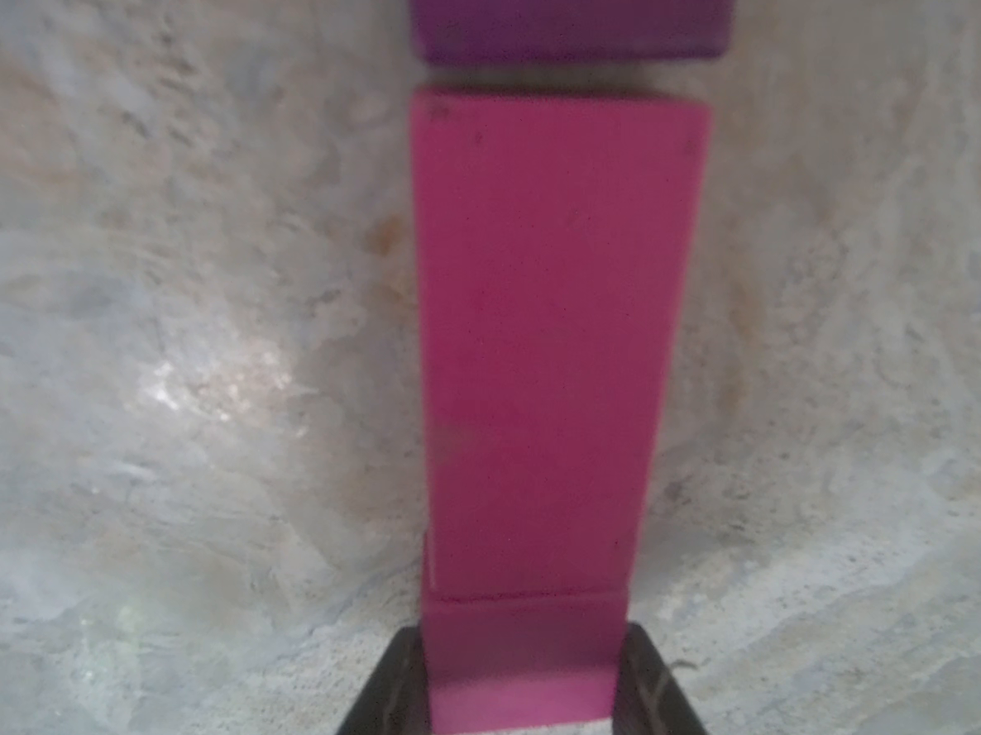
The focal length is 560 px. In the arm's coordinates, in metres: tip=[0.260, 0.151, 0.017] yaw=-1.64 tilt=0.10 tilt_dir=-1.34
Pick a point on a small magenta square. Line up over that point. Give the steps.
Small magenta square: pixel (519, 674)
Going straight down, the gripper lands at: (523, 642)
Gap right in the image: about -0.001 m
Gap up in the image: about 0.004 m
Image right, in the arm's axes = (cos(yaw), sin(yaw)) = (cos(-1.64), sin(-1.64)) = (-0.069, -0.998)
Image up, in the arm's axes = (-sin(yaw), cos(yaw)) = (0.998, -0.069)
Move = gap right * image right + gap up * image up = -0.001 * (-0.069, -0.998) + 0.004 * (0.998, -0.069) = (0.004, 0.001) m
Target = tip + move = (0.260, 0.151) + (0.004, 0.001) = (0.264, 0.152) m
Length of the move = sqrt(0.004^2 + 0.001^2) = 0.004 m
Lined up before moving (within 0.02 m)? 0.004 < 0.02, so yes
